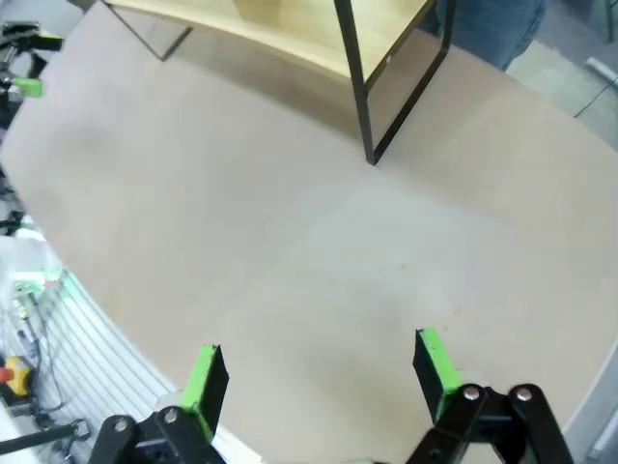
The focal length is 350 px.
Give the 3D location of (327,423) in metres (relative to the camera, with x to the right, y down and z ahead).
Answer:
(0.022, 0.211, 0.358)

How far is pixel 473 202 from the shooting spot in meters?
0.365

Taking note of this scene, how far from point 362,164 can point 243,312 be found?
8.78 inches

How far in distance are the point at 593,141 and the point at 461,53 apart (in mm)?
219

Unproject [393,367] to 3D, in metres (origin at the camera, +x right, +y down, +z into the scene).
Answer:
(0.092, 0.141, 0.354)

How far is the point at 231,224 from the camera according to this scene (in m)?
0.422

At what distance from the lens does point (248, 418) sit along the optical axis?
377 millimetres

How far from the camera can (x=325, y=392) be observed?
365 millimetres

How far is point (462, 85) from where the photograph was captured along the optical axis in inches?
15.35

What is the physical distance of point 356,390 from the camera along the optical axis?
35.9cm

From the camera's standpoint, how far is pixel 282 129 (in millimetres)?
429

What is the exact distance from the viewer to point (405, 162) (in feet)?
1.278

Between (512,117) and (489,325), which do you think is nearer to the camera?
(489,325)

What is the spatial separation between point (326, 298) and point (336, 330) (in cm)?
3.7

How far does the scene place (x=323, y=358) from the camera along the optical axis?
372 millimetres

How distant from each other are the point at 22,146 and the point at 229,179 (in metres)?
0.564

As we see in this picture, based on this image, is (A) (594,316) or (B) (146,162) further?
(B) (146,162)

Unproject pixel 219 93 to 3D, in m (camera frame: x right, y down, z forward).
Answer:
(-0.128, -0.209, 0.461)

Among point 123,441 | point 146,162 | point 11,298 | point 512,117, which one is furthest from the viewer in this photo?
point 11,298

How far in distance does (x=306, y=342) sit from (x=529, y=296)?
0.854 ft

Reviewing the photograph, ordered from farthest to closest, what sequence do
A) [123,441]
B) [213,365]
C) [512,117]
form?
1. [512,117]
2. [213,365]
3. [123,441]

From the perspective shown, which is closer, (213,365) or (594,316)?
(213,365)

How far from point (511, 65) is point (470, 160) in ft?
4.402
